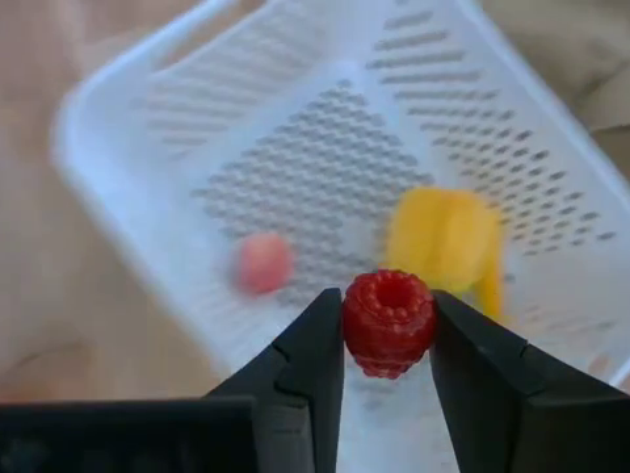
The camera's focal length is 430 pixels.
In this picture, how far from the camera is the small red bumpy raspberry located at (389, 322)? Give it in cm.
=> 9.9 cm
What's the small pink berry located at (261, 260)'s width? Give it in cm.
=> 2.9 cm
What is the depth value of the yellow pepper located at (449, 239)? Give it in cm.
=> 19.2 cm
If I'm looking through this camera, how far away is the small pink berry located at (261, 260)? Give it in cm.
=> 20.5 cm
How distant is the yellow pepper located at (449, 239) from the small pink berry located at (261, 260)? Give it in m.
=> 0.089 m
